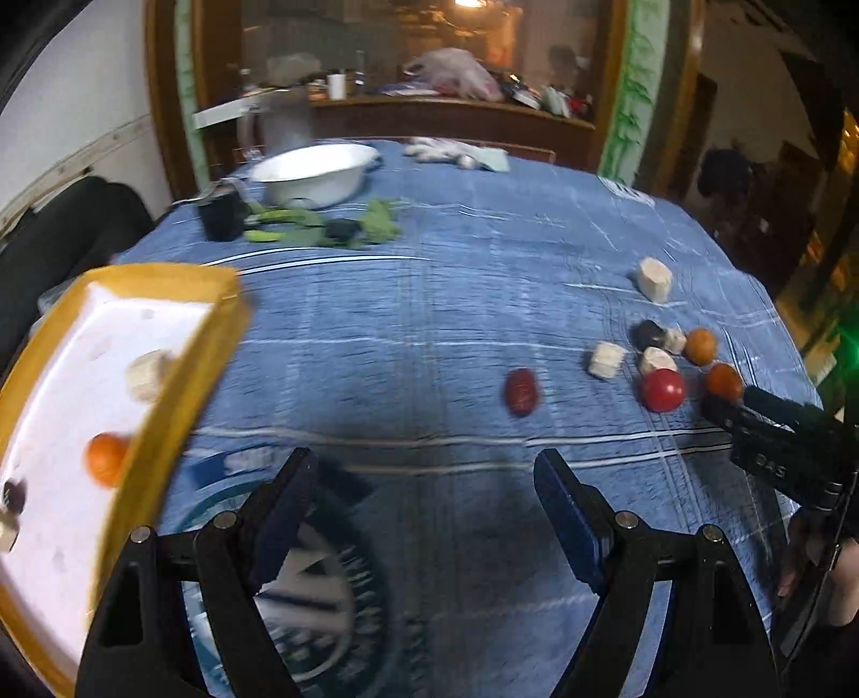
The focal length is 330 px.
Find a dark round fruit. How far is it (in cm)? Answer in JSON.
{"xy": [520, 386], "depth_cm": 17.6}
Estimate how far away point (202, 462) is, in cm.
14.5
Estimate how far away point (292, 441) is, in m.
0.159
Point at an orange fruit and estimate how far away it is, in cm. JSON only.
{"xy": [702, 345], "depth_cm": 19.8}
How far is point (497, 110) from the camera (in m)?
0.643
